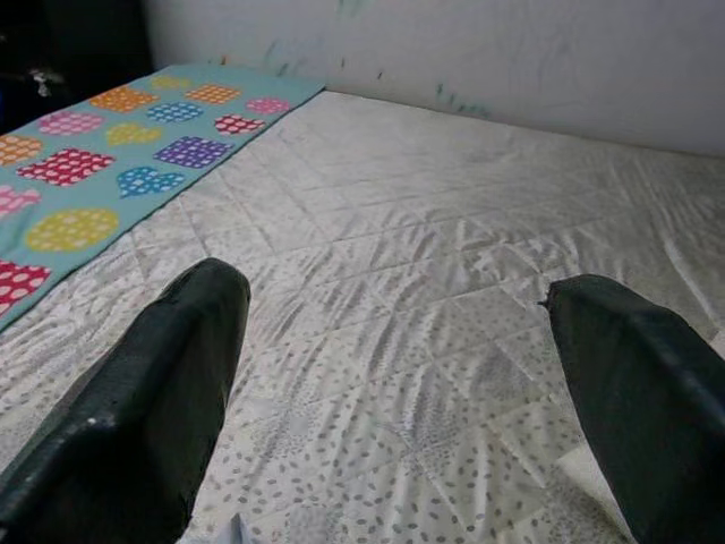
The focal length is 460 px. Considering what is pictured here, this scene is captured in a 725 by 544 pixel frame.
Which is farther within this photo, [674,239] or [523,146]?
[523,146]

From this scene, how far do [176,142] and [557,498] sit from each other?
0.972 meters

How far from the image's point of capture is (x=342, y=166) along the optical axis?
1.014m

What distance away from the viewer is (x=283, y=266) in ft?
2.349

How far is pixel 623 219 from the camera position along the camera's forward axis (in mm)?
931

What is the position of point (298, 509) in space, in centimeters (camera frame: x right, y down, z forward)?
(-5.6, 22.0, 42.9)

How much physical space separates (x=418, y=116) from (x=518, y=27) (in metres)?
0.335

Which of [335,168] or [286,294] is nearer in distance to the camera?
[286,294]

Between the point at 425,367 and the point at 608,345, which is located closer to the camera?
the point at 608,345

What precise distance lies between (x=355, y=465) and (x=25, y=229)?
645 mm

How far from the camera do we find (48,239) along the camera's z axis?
724mm

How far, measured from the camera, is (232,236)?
30.40 inches

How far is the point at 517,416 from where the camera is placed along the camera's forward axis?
53.1 cm

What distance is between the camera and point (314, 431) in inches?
19.41

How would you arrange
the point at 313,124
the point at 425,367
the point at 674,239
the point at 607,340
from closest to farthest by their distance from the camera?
the point at 607,340, the point at 425,367, the point at 674,239, the point at 313,124

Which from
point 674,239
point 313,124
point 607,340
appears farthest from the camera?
point 313,124

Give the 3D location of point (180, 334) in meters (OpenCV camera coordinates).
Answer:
(-0.026, 0.010, 0.068)

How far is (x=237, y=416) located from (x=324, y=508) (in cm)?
13.6

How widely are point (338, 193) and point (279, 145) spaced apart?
0.818 ft

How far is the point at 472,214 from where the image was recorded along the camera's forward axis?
892mm

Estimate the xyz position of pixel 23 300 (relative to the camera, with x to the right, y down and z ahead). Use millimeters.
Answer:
(-442, 41, 617)

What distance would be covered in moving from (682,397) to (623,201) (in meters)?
1.080

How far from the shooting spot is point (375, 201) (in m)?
0.900
